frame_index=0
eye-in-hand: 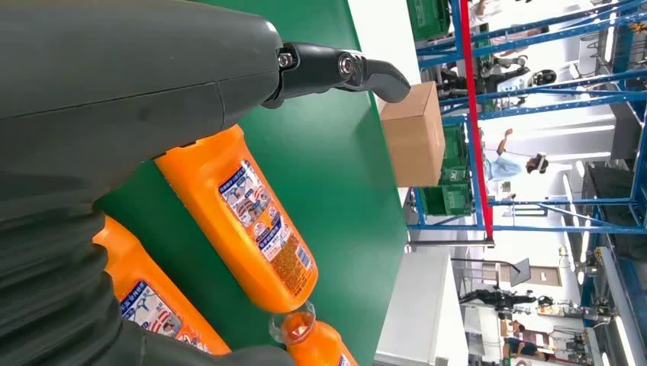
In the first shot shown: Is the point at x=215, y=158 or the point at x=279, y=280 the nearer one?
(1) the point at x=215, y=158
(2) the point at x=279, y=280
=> 1
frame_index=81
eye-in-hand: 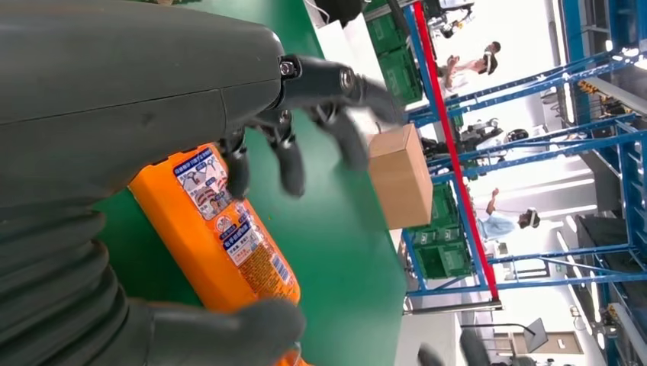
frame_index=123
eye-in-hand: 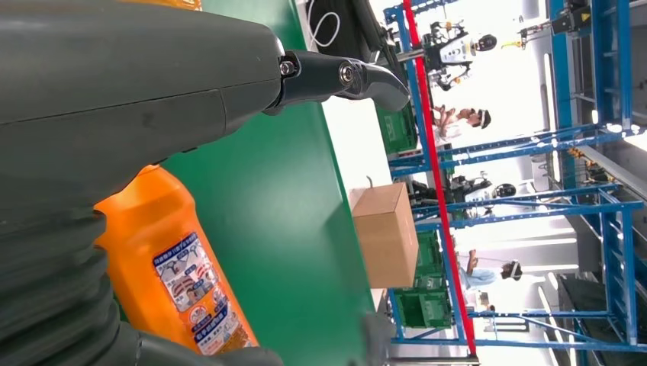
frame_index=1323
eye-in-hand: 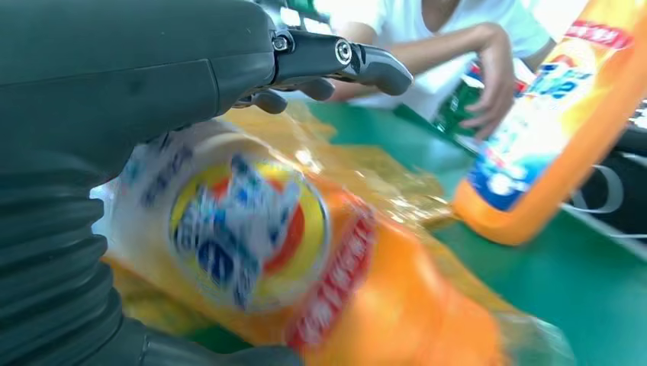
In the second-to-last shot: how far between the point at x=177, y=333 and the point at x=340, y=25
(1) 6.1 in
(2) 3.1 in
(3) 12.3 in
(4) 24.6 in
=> 4
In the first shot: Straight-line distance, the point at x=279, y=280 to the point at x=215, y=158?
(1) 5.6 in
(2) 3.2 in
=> 1
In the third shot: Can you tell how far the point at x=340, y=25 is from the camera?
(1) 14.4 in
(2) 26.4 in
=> 2
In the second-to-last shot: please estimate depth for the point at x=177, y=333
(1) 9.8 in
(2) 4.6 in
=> 1
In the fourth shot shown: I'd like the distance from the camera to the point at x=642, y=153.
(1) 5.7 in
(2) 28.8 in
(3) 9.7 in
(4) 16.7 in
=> 4
